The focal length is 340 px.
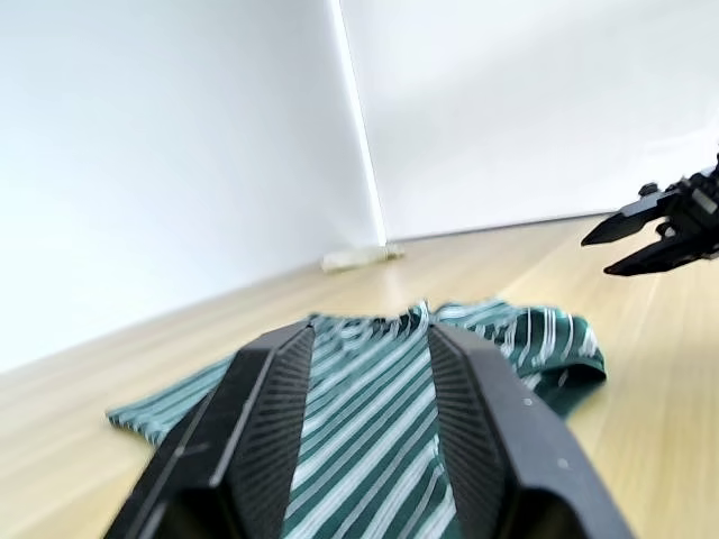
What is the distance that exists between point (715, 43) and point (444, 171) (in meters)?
0.567

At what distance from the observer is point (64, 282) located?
58.1 centimetres

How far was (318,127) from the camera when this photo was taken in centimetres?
94.7

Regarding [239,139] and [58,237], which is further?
[239,139]

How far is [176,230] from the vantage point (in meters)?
0.712

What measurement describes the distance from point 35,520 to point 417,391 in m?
0.285

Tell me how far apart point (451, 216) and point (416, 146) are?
0.222 m

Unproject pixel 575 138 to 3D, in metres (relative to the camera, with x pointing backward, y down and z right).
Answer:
(-0.779, -0.351, 0.486)

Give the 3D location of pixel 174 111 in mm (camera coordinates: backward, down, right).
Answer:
(-684, -363, -379)

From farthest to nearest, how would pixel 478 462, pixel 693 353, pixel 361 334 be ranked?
pixel 361 334 → pixel 693 353 → pixel 478 462

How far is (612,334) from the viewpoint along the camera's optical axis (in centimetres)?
31.2

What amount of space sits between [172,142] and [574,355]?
2.548 ft

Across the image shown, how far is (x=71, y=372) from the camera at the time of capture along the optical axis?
1.591ft

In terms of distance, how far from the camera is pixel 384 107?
38.54 inches

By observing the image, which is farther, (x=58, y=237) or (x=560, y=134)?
(x=560, y=134)

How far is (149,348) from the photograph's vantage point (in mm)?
521

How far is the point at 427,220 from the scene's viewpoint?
102.5 centimetres

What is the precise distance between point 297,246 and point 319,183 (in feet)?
0.638

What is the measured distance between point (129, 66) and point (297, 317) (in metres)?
0.557

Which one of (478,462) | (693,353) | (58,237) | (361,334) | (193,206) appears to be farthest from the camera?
(193,206)

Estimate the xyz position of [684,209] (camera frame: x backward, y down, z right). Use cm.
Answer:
(-23.9, -5.9, 22.8)

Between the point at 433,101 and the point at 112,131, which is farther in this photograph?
the point at 433,101

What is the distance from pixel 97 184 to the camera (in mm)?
600
